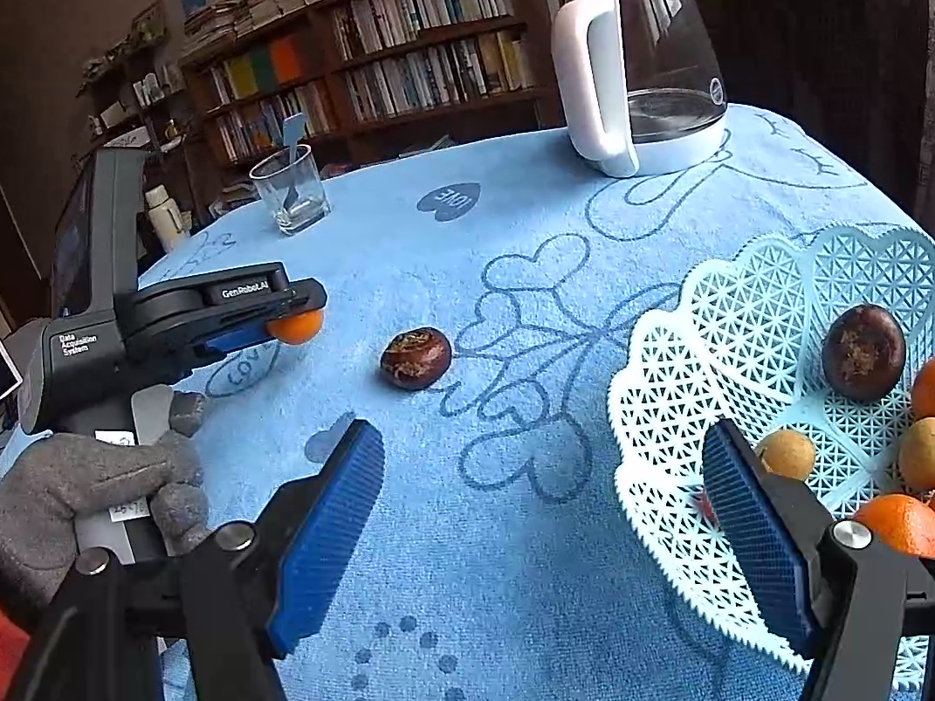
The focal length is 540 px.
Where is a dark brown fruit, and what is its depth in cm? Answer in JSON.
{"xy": [415, 358], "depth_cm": 28.2}
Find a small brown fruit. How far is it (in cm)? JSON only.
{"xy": [929, 457], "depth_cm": 15.3}
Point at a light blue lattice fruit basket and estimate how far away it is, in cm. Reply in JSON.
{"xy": [740, 342], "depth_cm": 23.3}
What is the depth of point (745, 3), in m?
1.530
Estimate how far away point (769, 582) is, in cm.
7.5
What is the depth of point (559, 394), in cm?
26.0
